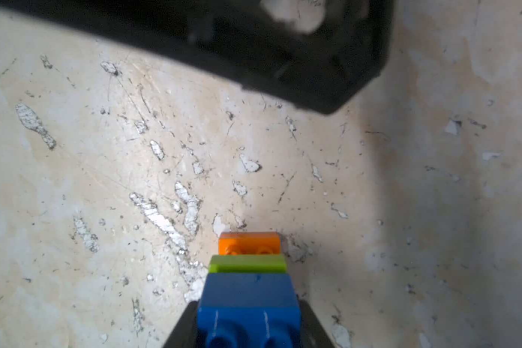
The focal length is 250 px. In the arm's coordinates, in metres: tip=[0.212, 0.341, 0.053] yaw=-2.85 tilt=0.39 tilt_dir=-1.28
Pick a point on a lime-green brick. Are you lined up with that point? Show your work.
Lime-green brick: at (238, 266)
Going straight down, the gripper lands at: (241, 315)
Error right in the picture ≈ -0.001 m
Error up in the picture ≈ 0.016 m
Picture right, in the arm's axes = (cos(yaw), sin(yaw)) = (cos(-2.85), sin(-2.85)) = (-0.958, -0.287)
Picture up, in the arm's axes = (-sin(yaw), cos(yaw)) = (0.287, -0.958)
Move = error right × picture right + error up × picture up = -0.001 × (-0.958, -0.287) + 0.016 × (0.287, -0.958) = (0.006, -0.015) m
New position = tip + move = (0.212, 0.341) + (0.006, -0.015) = (0.218, 0.326) m
Length of the move = √(0.006² + (-0.015)²) = 0.016 m
Lined up (within 0.02 m)? 0.016 < 0.02, so yes
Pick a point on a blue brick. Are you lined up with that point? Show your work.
Blue brick: at (248, 310)
Going straight down, the gripper lands at: (241, 315)
Error right in the picture ≈ 0.002 m
Error up in the picture ≈ 0.014 m
Picture right, in the arm's axes = (cos(yaw), sin(yaw)) = (cos(-2.85), sin(-2.85)) = (-0.958, -0.287)
Picture up, in the arm's axes = (-sin(yaw), cos(yaw)) = (0.287, -0.958)
Move = error right × picture right + error up × picture up = 0.002 × (-0.958, -0.287) + 0.014 × (0.287, -0.958) = (0.002, -0.014) m
New position = tip + move = (0.212, 0.341) + (0.002, -0.014) = (0.214, 0.327) m
Length of the move = √(0.002² + (-0.014)²) = 0.014 m
Lined up (within 0.02 m)? 0.014 < 0.02, so yes
